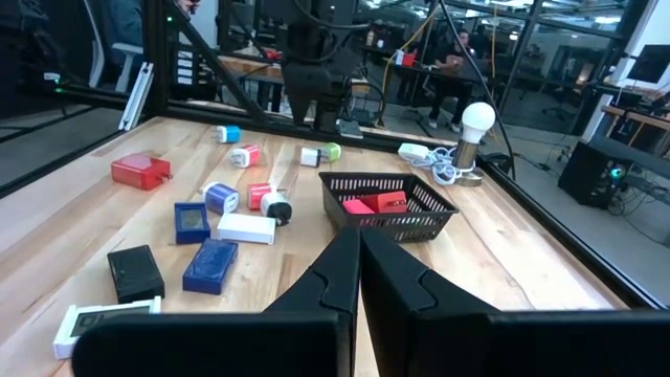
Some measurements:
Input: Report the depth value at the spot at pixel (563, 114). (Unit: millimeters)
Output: Around 4173 mm.
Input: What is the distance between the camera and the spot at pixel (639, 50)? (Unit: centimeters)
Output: Roughly 367.8 cm from the viewpoint.
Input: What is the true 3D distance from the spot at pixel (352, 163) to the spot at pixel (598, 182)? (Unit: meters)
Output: Straight line: 3.271 m.
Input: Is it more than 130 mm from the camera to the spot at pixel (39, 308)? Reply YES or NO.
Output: YES
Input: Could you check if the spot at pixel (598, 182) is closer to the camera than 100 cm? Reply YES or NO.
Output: NO
